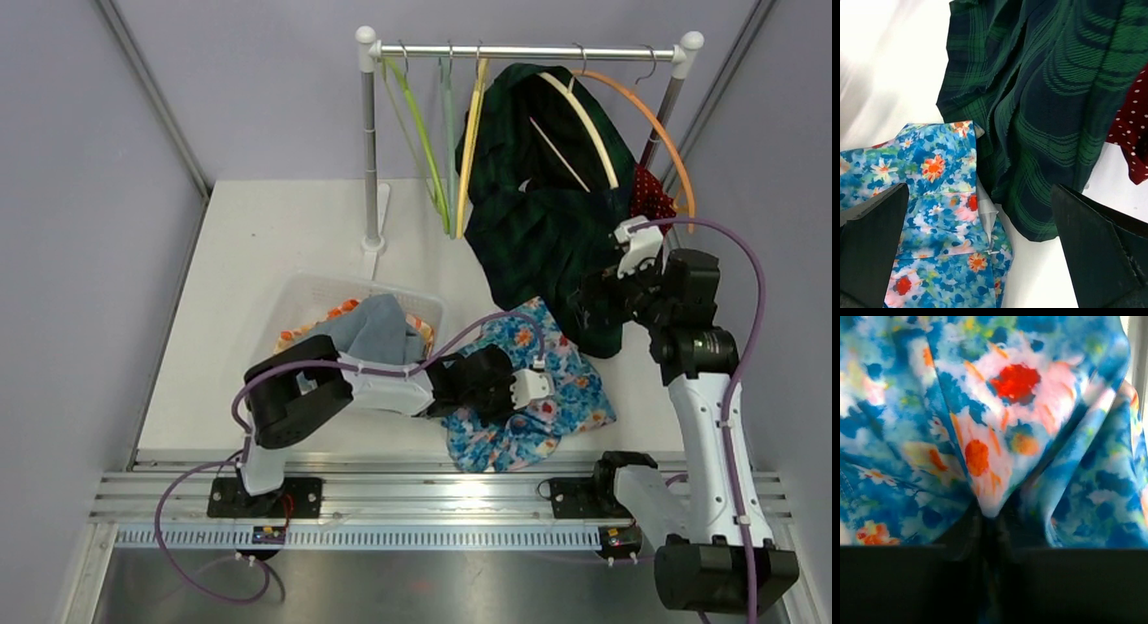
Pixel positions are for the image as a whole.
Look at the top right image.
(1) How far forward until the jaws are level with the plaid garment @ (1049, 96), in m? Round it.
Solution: 0.04 m
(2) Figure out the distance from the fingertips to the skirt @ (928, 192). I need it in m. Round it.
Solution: 0.21 m
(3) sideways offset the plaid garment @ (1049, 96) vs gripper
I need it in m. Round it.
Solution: 0.04 m to the right
